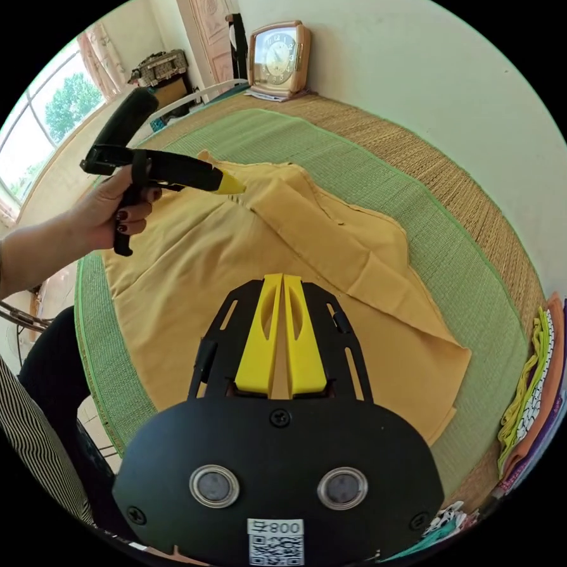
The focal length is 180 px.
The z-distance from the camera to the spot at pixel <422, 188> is 0.256 m.
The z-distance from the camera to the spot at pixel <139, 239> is 0.267 m.
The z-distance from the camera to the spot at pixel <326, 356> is 0.069 m.
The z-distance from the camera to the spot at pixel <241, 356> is 0.068 m.
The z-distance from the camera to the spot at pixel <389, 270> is 0.200 m.
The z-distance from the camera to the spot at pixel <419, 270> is 0.211 m.
